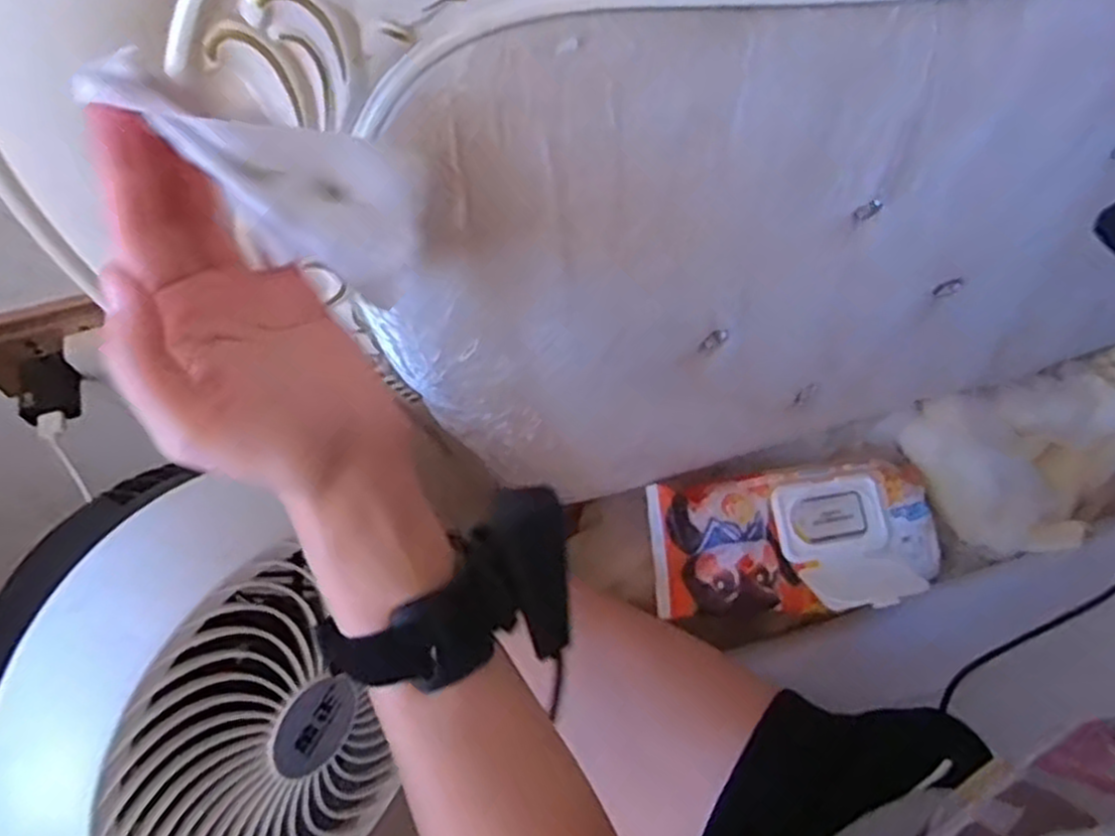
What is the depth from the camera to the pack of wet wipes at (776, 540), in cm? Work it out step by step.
Edges: (652, 559), (936, 529)
Physical size across the view: about 23.4 cm
Size in pixels = sqrt((936 - 652)^2 + (559 - 529)^2) = 286 px
Focal length: about 760 px
Depth = focal length * physical size / size in pixels = 760 * 23.4 / 286 = 62.2 cm
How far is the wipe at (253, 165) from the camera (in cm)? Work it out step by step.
Edges: (71, 91), (421, 238)
Physical size across the view: about 13.3 cm
Size in pixels = sqrt((421 - 71)^2 + (238 - 91)^2) = 380 px
Depth = focal length * physical size / size in pixels = 760 * 13.3 / 380 = 26.6 cm
